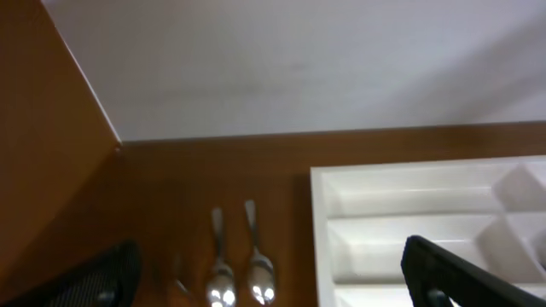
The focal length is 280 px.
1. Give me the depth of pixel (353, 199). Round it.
50 centimetres
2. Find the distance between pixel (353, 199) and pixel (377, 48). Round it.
31 centimetres
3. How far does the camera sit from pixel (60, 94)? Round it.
60 centimetres
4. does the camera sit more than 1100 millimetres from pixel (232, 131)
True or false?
false
